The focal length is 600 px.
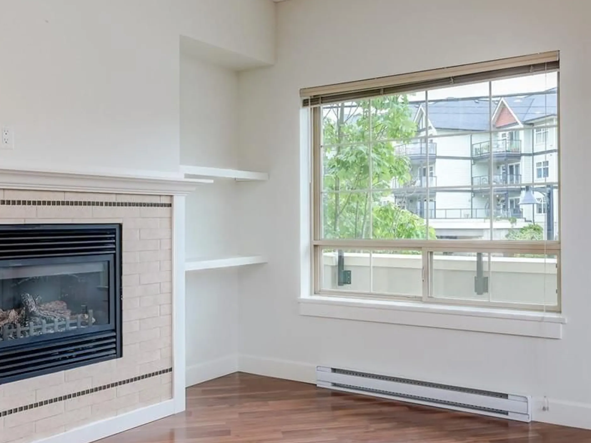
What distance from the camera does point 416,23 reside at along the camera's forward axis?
380 centimetres

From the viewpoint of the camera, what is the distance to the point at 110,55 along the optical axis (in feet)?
11.2

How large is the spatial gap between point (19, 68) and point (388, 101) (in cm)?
219

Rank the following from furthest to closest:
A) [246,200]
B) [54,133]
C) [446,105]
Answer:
[246,200]
[446,105]
[54,133]

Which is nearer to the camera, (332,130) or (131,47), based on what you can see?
(131,47)

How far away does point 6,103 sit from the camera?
299 cm

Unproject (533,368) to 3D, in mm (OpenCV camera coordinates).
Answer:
(1366, 842, 3320)

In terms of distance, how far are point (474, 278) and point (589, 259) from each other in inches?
28.6

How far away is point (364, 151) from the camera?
417 cm

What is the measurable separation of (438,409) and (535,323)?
31.6 inches

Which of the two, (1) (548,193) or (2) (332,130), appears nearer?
(1) (548,193)

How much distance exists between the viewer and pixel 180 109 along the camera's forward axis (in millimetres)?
4179

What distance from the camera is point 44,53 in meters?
3.14

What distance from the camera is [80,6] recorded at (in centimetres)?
331

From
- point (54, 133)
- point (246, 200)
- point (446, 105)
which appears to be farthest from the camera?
point (246, 200)

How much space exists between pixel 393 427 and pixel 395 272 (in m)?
1.09

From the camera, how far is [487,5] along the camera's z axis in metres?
3.52

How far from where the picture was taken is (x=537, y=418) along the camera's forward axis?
129 inches

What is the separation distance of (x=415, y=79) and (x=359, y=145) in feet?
1.99

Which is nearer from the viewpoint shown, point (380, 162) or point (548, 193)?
point (548, 193)

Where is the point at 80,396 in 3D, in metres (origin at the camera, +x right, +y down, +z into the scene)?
(-1.10, 0.91, 3.23)

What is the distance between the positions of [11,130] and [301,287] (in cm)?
210

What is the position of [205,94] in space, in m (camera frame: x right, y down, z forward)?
(-0.62, -0.90, 4.40)
